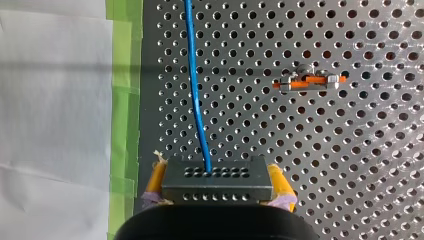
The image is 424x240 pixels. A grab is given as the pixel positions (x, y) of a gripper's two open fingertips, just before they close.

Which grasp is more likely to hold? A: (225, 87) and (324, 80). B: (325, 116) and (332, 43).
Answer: B

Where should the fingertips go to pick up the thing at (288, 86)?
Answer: [[306, 105], [307, 55]]

